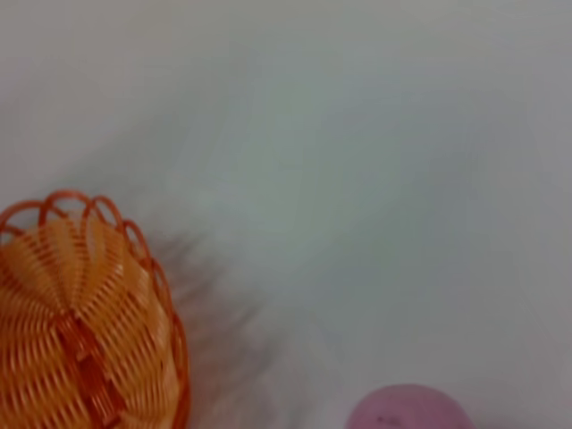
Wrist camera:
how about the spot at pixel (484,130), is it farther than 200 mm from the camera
Yes
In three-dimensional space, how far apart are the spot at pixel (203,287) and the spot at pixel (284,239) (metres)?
0.053 m
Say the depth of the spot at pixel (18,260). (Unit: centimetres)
The spot at pixel (18,260) sits about 30.9 cm away.
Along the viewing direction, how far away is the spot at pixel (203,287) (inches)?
Close to 12.0 in.
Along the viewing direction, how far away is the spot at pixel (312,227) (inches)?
12.1 in from the camera.
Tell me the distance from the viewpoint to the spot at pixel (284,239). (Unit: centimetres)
About 30.7 cm from the camera.
